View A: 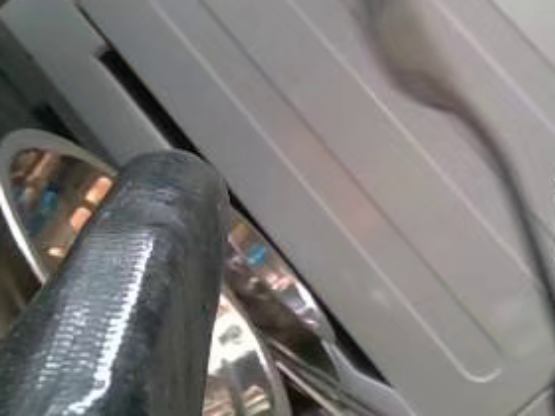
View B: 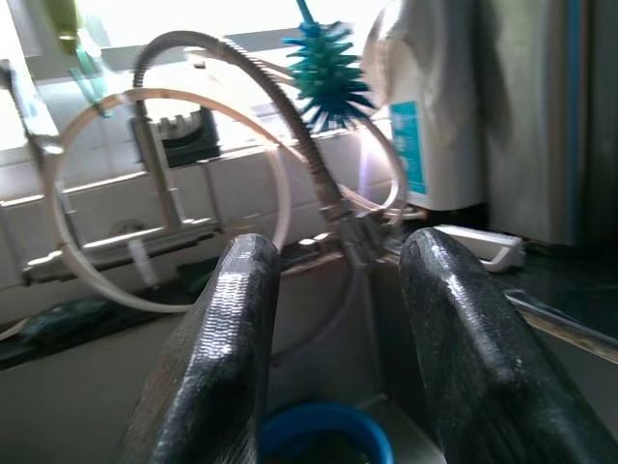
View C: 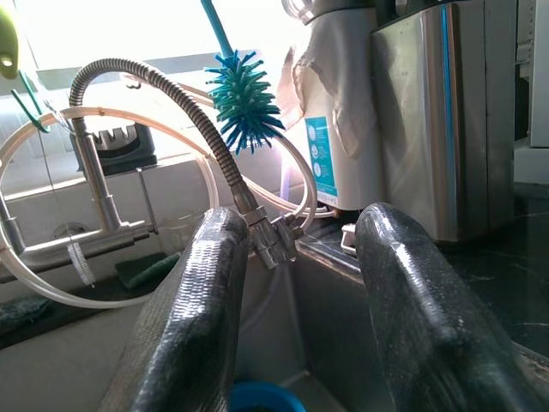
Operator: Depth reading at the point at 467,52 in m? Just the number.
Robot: 0.297
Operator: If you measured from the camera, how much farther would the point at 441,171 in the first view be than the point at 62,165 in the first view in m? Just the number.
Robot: 0.281
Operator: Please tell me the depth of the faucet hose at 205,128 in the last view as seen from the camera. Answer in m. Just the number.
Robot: 0.278
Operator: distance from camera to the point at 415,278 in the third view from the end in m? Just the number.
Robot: 0.574
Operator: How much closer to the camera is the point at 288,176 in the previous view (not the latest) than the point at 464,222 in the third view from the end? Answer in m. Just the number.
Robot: 0.111
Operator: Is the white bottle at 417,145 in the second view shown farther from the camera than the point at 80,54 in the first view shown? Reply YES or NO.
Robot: NO
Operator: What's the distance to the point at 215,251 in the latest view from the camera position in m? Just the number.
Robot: 0.071
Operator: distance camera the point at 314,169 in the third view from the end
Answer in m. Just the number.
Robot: 0.580
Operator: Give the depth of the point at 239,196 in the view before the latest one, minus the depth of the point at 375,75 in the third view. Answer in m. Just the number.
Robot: 0.075
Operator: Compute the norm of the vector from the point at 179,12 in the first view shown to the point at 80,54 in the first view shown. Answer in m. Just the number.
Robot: 0.080
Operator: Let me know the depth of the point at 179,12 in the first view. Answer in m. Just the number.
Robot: 0.589
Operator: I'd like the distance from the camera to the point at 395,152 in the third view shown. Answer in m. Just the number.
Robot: 0.360
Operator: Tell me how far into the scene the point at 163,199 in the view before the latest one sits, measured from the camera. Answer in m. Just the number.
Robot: 0.378
